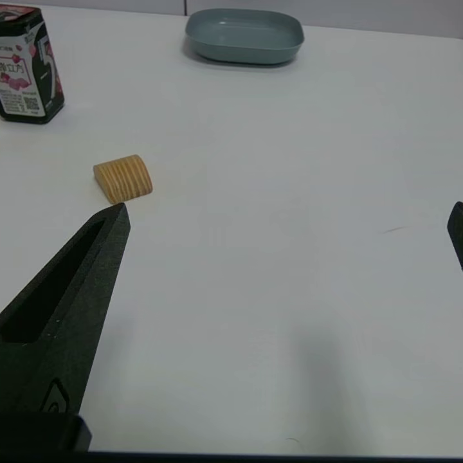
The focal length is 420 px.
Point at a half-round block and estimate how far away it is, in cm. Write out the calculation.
Pixel: (123, 179)
Endpoints: (99, 187), (147, 171)
Apparent span = √((147 − 99)² + (187 − 171)²) = 51 px
Physical span ≈ 3.3 cm
Distance = focal length × physical span / apparent span = 420 × 3.3 / 51 = 27.2 cm
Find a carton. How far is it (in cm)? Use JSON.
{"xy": [17, 62], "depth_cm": 30.9}
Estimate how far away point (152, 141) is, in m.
0.34
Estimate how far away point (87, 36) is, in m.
0.49
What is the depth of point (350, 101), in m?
0.41
